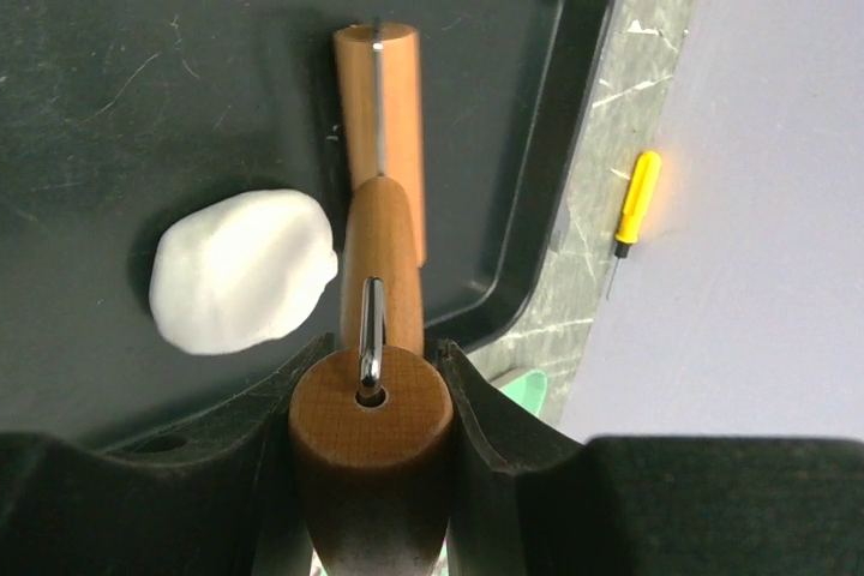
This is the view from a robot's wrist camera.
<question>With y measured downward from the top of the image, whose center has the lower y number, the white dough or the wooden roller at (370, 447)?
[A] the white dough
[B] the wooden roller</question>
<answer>[A]</answer>
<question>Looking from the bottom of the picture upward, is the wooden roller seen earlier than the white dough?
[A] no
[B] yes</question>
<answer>[B]</answer>
